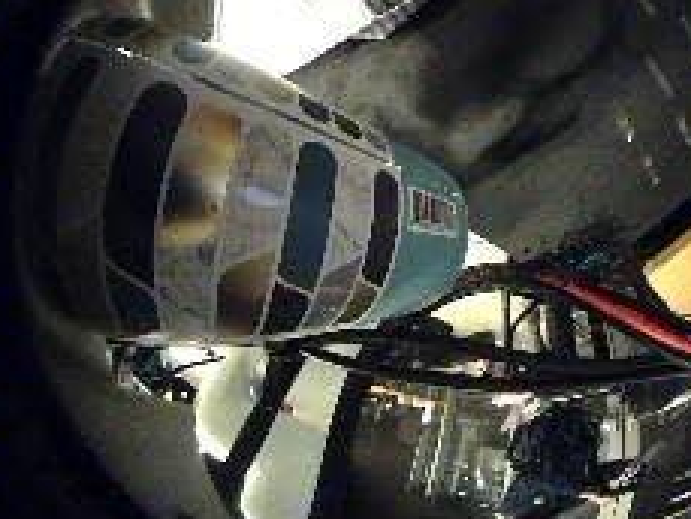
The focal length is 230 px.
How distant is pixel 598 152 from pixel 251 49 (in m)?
0.379

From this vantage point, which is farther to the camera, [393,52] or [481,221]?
[481,221]

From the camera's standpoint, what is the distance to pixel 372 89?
0.185 metres

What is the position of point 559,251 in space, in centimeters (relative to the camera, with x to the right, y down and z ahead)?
(27.7, 0.5, 21.6)

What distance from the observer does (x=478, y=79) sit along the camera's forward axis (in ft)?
0.428

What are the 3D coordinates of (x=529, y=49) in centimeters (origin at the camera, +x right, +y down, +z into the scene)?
(13.3, -16.4, 8.8)

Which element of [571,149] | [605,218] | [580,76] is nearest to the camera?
[580,76]

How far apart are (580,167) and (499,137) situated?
3.82 inches

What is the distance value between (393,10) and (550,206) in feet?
0.831

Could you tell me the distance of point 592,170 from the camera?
124mm

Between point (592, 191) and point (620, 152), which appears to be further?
point (592, 191)

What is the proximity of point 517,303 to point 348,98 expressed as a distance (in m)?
1.881

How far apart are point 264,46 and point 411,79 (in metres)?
0.157

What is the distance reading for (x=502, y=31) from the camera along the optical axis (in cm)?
8.9

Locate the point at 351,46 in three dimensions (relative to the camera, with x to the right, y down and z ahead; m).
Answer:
(-0.011, -0.195, 0.161)

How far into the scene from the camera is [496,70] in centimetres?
11.6

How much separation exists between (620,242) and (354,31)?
39.7cm

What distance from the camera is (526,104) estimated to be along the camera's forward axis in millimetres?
122

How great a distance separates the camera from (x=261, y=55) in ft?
0.582

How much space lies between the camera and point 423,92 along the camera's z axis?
0.163 meters

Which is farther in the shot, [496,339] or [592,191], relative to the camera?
[496,339]

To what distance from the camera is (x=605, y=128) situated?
0.294ft

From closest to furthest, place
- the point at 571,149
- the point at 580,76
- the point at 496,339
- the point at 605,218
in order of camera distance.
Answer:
the point at 580,76
the point at 571,149
the point at 605,218
the point at 496,339
